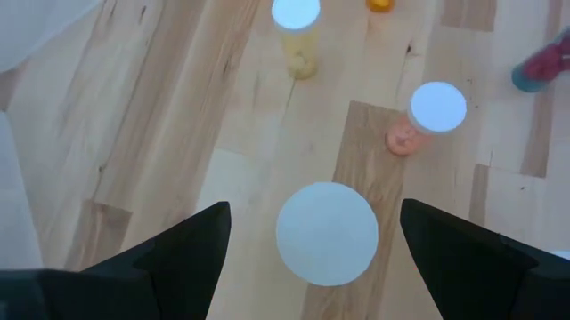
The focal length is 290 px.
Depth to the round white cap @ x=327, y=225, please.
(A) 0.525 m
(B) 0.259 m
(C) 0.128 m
C
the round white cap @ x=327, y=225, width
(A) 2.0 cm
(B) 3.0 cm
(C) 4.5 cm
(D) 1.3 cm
C
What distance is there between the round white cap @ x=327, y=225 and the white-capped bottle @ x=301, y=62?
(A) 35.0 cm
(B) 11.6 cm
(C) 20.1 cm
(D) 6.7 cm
B
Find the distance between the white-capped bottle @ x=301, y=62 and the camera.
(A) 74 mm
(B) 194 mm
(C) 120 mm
B
